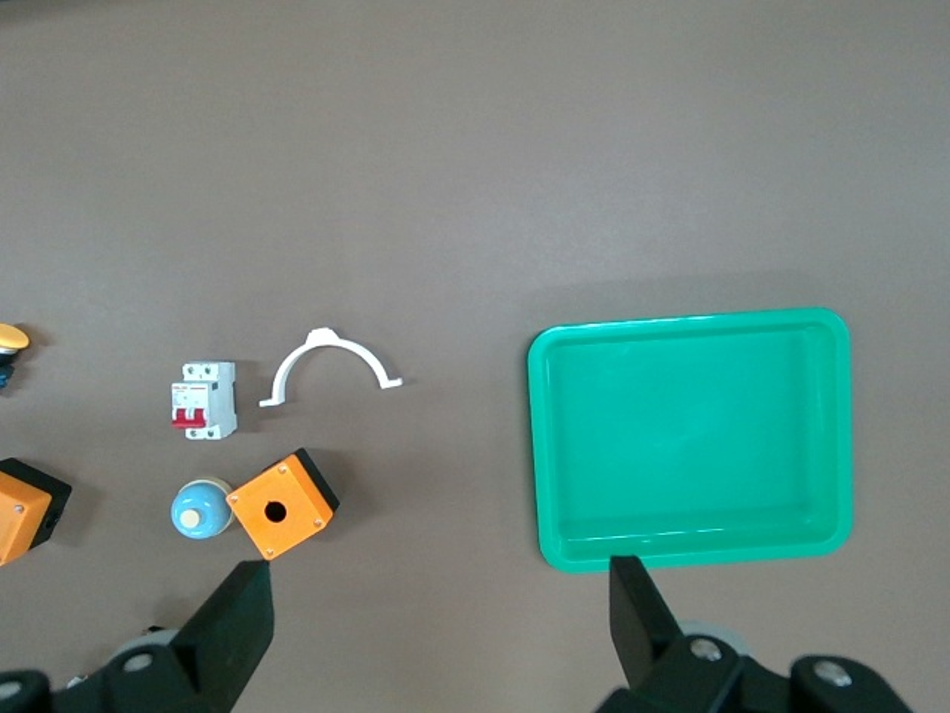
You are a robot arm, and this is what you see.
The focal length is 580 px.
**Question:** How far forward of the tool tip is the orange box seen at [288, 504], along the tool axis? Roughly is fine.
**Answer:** 390 mm

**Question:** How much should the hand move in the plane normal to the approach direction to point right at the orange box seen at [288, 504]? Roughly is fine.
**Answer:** 172 mm left, 129 mm down

